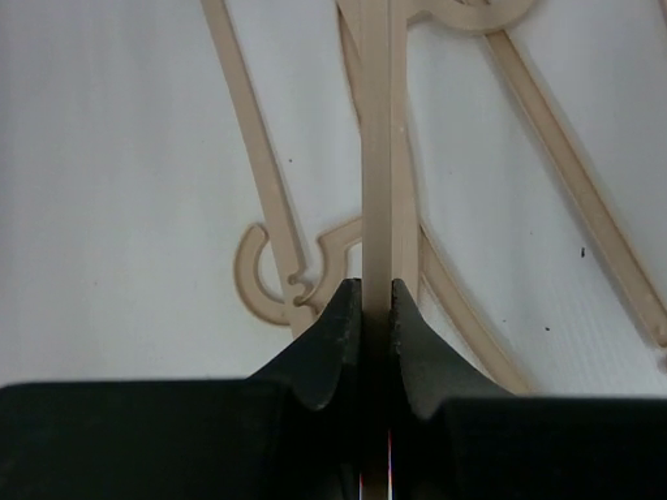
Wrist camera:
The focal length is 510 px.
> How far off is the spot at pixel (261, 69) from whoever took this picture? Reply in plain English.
Looks like 36.5 cm.
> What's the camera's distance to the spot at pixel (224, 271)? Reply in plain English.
Somewhere near 35.5 cm.
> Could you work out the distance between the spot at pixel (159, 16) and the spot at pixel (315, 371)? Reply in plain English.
~40.3 cm
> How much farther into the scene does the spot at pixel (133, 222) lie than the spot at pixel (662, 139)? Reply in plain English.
Roughly 11.7 cm farther from the camera.
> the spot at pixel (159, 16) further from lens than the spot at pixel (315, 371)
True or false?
True
